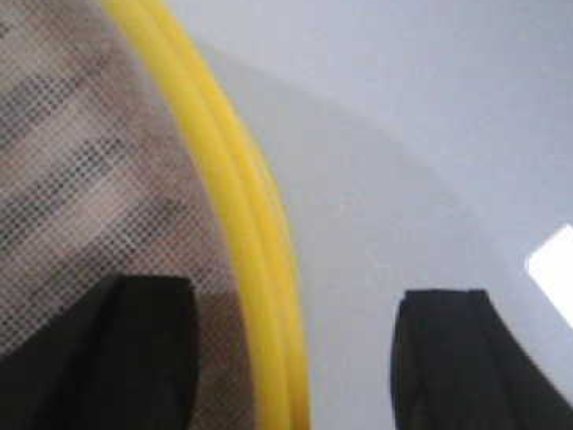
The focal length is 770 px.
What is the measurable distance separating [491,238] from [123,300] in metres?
0.148

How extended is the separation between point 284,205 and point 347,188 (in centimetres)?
2.0

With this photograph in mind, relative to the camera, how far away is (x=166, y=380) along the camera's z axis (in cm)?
9.6

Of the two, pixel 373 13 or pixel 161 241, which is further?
pixel 373 13

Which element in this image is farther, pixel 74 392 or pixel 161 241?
pixel 161 241

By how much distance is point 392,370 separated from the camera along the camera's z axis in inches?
4.39

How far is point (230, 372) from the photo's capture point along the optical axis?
0.436ft

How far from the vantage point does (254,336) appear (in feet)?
0.367

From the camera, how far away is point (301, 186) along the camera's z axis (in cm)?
23.0

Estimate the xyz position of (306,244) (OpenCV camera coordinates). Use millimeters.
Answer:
(6, 9, 230)

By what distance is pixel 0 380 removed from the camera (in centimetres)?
8.6

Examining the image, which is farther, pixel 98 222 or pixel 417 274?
pixel 417 274

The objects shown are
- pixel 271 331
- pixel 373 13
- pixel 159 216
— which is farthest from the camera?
pixel 373 13

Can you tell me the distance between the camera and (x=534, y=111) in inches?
9.03

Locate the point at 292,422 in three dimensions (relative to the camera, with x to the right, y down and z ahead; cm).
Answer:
(0.1, 3.0, 11.6)

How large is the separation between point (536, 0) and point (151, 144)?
0.478 ft

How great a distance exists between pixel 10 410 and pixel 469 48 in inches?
7.26

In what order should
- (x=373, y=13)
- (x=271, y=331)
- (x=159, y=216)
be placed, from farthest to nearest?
(x=373, y=13), (x=159, y=216), (x=271, y=331)

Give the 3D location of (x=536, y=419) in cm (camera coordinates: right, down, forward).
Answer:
(2.7, 2.2, 8.5)

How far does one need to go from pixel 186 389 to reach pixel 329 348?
125 millimetres

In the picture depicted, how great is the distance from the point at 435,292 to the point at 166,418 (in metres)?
0.041

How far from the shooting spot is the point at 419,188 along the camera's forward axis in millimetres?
230

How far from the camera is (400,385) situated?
0.344ft
